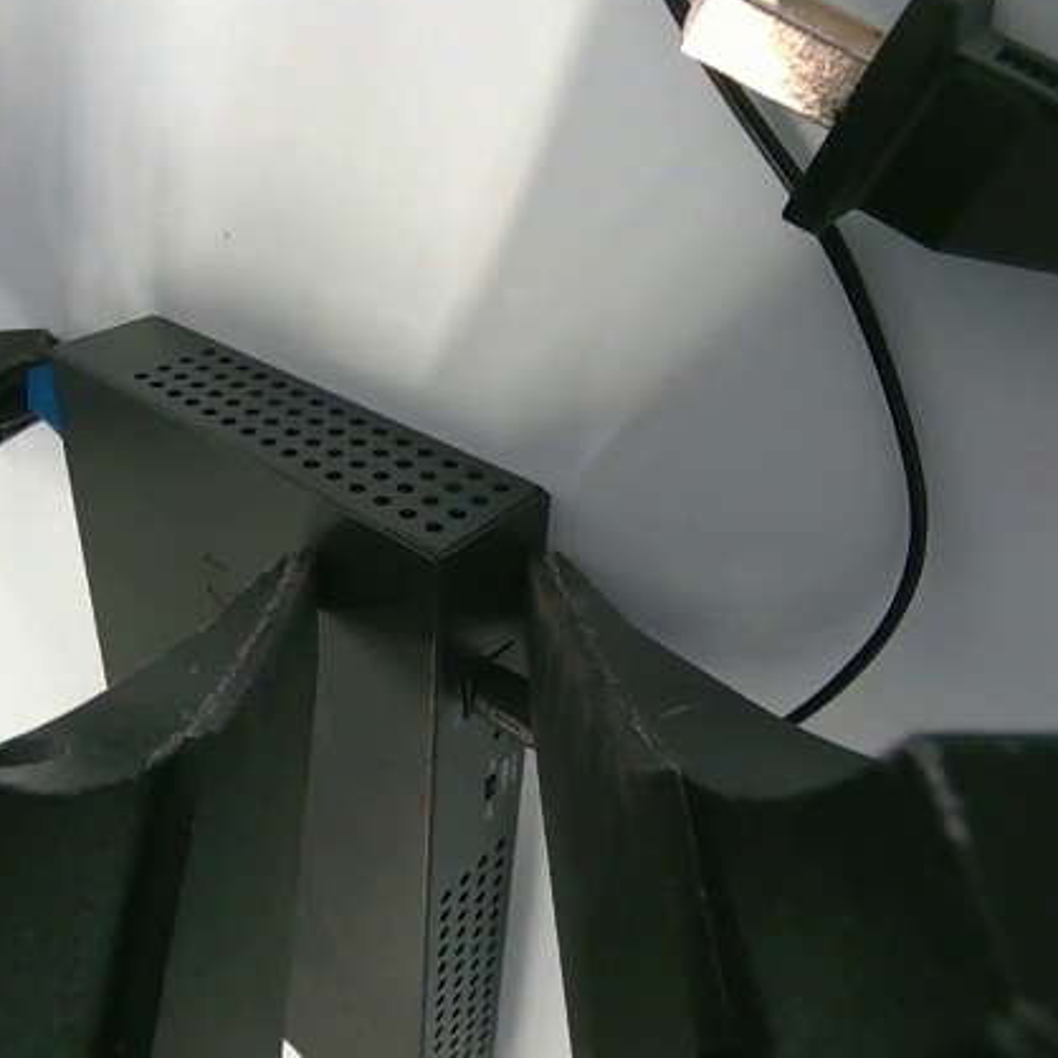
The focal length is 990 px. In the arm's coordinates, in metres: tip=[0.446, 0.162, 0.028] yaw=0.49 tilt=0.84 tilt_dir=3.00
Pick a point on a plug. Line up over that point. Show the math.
Plug: at (965, 140)
Going straight down, the gripper lands at: (421, 568)
Gap right in the picture ≈ 0.065 m
Gap up in the picture ≈ 0.069 m
Picture right, in the arm's axes = (cos(yaw), sin(yaw)) = (cos(0.49), sin(0.49)) = (0.882, 0.471)
Picture up, in the arm's axes = (-sin(yaw), cos(yaw)) = (-0.471, 0.882)
Move = gap right · picture right + gap up · picture up = 0.065 · (0.882, 0.471) + 0.069 · (-0.471, 0.882) = (0.025, 0.091) m
Target = tip + move = (0.446, 0.162) + (0.025, 0.091) = (0.471, 0.253) m
Distance to move = √(0.025² + 0.091²) = 0.094 m
Lined up before the move (within 0.02 m)? 0.094 ≥ 0.02, so no
